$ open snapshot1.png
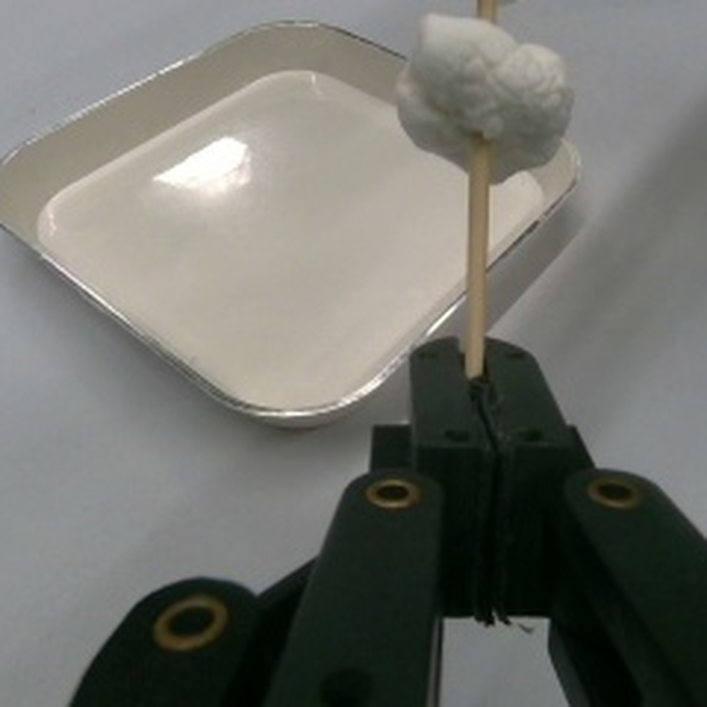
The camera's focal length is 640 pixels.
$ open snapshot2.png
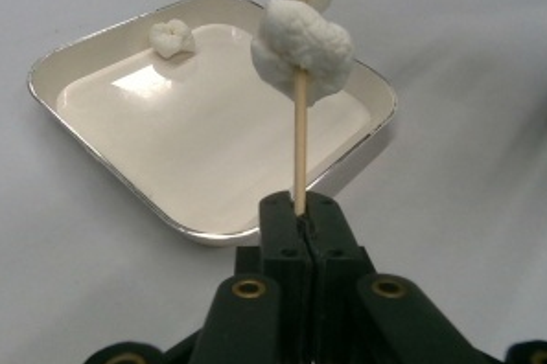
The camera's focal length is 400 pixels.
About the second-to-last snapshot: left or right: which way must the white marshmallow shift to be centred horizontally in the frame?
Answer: left
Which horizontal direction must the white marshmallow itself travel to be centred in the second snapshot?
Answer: right
